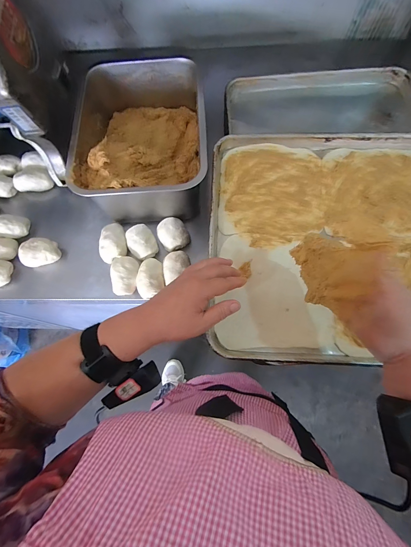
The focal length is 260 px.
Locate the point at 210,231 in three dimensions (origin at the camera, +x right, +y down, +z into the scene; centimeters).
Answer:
(0.9, -6.9, 43.4)

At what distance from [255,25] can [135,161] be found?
2.149ft

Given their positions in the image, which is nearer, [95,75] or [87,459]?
[87,459]

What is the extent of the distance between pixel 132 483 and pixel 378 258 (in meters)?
0.290

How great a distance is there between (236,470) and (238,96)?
0.655 m

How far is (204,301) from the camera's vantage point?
309 millimetres

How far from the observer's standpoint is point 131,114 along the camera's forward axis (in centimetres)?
65.8

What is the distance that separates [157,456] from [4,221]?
62.7 centimetres

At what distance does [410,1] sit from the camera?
715 millimetres

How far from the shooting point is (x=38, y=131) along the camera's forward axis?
492 millimetres

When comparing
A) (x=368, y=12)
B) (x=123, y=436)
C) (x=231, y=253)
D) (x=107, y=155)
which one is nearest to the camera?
(x=123, y=436)

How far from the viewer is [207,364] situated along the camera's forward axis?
126.2cm

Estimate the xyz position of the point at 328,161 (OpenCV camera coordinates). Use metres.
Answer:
(0.230, -0.209, 0.489)

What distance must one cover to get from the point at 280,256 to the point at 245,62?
2.172 feet

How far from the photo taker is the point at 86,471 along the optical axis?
19.9 centimetres

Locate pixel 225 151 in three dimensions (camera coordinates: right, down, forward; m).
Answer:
(0.038, -0.234, 0.503)

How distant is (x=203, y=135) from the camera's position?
0.505 m

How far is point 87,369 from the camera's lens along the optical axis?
0.290 metres

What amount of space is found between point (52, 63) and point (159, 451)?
2.399 ft

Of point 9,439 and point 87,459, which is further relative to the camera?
point 9,439

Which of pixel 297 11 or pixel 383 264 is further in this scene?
pixel 297 11

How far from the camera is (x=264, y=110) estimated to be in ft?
1.871

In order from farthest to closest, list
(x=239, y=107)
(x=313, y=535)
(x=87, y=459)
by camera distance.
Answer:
(x=239, y=107), (x=87, y=459), (x=313, y=535)
